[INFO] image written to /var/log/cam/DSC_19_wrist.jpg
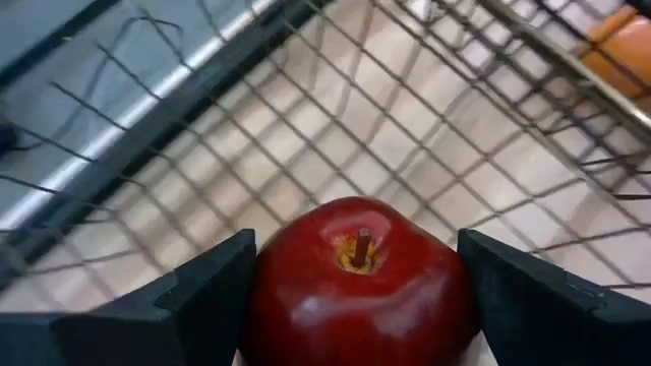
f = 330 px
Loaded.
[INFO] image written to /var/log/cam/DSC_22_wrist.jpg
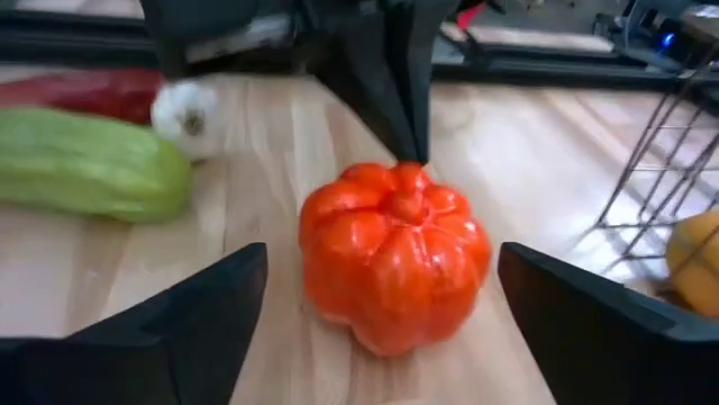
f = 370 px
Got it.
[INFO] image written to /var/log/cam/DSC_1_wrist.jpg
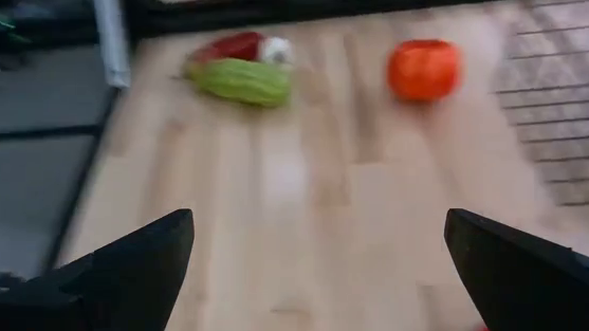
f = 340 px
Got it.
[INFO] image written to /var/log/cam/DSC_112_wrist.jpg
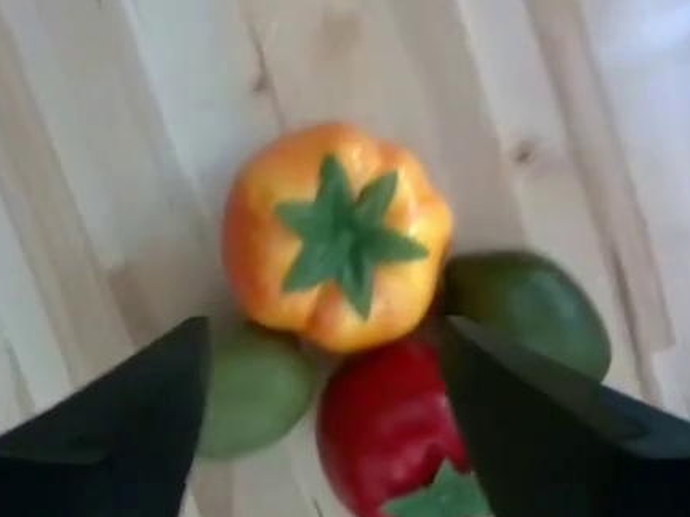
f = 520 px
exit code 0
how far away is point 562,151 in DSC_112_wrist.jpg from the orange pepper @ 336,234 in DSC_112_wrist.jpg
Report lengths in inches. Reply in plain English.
I get 5.4 in.
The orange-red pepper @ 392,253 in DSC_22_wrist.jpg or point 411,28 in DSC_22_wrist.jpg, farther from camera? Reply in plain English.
That's point 411,28 in DSC_22_wrist.jpg.
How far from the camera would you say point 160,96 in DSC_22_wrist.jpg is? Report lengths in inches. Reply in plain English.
Maybe 8.2 in.
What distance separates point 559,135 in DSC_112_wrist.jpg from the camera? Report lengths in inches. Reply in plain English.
About 9.6 in from the camera.
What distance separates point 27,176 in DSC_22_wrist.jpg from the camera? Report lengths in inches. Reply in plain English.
I'd estimate 6.6 in.
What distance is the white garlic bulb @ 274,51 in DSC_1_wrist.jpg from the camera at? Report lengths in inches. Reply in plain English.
Its depth is about 16.6 in.
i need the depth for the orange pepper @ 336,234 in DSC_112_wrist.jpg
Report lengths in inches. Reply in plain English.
6.4 in or so.
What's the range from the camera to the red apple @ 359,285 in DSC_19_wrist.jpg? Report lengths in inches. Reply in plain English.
I'd say 3.3 in.
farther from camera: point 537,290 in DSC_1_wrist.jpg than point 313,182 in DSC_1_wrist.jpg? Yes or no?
no
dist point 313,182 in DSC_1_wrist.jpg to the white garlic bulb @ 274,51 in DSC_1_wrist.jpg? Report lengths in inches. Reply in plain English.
Close to 7.0 in.
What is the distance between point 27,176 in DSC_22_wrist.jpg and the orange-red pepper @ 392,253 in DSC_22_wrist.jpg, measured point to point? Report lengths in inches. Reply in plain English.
My estimate is 6.7 in.
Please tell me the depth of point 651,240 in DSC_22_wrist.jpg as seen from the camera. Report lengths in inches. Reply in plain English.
9.2 in or so.
